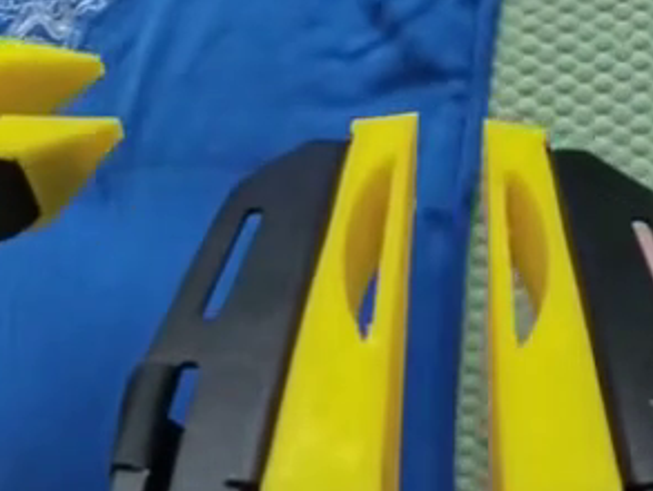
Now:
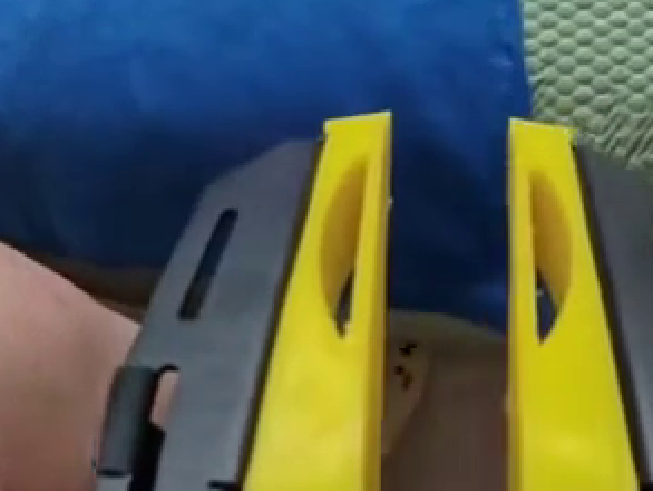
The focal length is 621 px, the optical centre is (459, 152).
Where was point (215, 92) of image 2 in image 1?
out of view
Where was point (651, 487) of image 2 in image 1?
on the gripper
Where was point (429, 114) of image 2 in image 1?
out of view
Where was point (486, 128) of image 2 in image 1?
out of view
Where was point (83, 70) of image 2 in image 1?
out of view
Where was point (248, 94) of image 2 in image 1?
out of view
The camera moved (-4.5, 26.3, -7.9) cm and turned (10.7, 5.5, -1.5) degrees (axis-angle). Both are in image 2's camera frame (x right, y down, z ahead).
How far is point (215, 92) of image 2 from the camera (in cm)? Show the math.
Same point in image 1: out of view, so can't triangulate
Depth ~ 24.2 cm
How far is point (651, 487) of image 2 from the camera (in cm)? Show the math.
Same point in image 1: it moves with the camera, so can't triangulate
Depth ~ 6.1 cm
